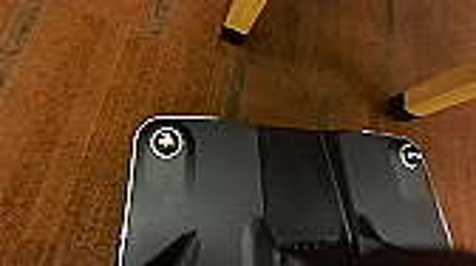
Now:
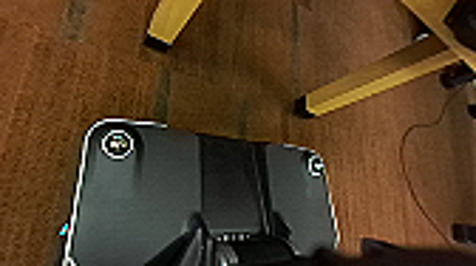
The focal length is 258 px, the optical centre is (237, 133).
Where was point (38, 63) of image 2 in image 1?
[127, 56]
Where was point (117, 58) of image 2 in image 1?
[195, 51]
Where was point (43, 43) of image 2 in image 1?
[132, 38]
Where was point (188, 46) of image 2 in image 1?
[264, 39]
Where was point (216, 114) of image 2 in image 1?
[292, 110]
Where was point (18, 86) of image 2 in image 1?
[109, 76]
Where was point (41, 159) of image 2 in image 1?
[121, 143]
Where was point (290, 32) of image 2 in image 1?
[383, 22]
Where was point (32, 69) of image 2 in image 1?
[122, 61]
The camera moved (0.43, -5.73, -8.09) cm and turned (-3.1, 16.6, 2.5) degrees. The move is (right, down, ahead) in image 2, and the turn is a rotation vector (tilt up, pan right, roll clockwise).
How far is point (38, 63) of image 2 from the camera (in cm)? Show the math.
Match in image 1: (127, 56)
Lens distortion: small
Corrected for the turn = (127, 56) rotated by (3.1, -16.6, -2.5) degrees = (15, 31)
Disparity in y = 31 - 63 = -32 px
Pixels from centre = 31 - 133 = -102 px
Depth = (focal length · move down - pixels from centre · move ahead) / disparity = (258 · (-5.73) - (-102) · (-8.09)) / (-32) = (-1478.34 - 825.18) / (-32) = -2303.52 / (-32) = 72.0 cm
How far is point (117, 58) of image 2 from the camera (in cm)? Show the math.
Match in image 1: (195, 51)
Lens distortion: small
Corrected for the turn = (195, 51) rotated by (3.1, -16.6, -2.5) degrees = (106, 30)
Disparity in y = 30 - 58 = -28 px
Pixels from centre = 30 - 133 = -103 px
Depth = (focal length · move down - pixels from centre · move ahead) / disparity = (258 · (-5.73) - (-103) · (-8.09)) / (-28) = (-1478.34 - 833.27) / (-28) = -2311.61 / (-28) = 82.6 cm
